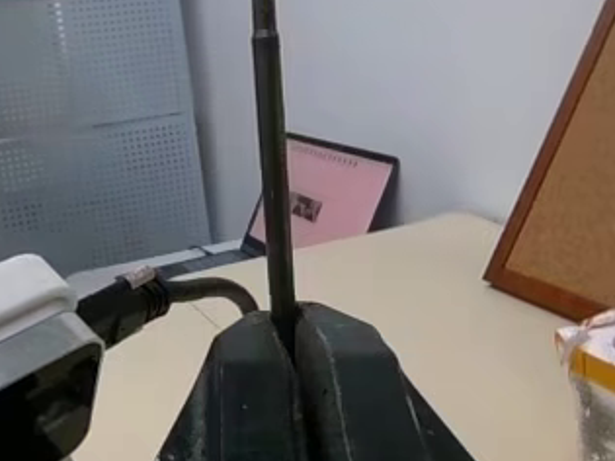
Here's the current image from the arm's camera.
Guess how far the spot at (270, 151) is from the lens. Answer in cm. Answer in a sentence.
The camera is separated from the spot at (270, 151) by 10.0 centimeters.
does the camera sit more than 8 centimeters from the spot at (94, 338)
Yes.
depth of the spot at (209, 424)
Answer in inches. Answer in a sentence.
The camera is separated from the spot at (209, 424) by 2.8 inches.
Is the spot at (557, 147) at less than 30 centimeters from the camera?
No.
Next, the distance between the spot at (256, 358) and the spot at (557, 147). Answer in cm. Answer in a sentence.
The straight-line distance between the spot at (256, 358) and the spot at (557, 147) is 66.4 centimeters.
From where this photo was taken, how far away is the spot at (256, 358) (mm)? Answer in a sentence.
The estimated depth of the spot at (256, 358) from the camera is 80 millimeters.
